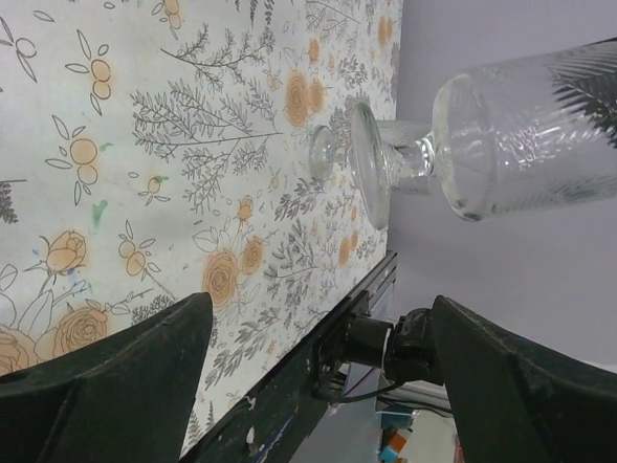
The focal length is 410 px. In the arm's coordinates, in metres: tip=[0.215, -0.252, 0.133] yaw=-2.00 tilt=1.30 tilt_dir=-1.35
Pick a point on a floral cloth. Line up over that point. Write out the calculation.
Floral cloth: at (158, 125)
Where the gripper would land: (89, 273)
Error right in the image ≈ 0.049 m
Error up in the image ≈ 0.066 m
Image right, in the arm's axes = (cos(yaw), sin(yaw)) = (cos(-2.00), sin(-2.00)) = (-0.416, -0.909)
Image up, in the arm's axes = (-sin(yaw), cos(yaw)) = (0.909, -0.416)
Move = error right · image right + error up · image up = 0.049 · (-0.416, -0.909) + 0.066 · (0.909, -0.416) = (0.040, -0.072) m
New position = tip + move = (0.215, -0.252) + (0.040, -0.072) = (0.255, -0.324) m
Length of the move = √(0.040² + (-0.072)²) = 0.082 m
Lined up before the move (within 0.02 m)? 0.082 ≥ 0.02, so no
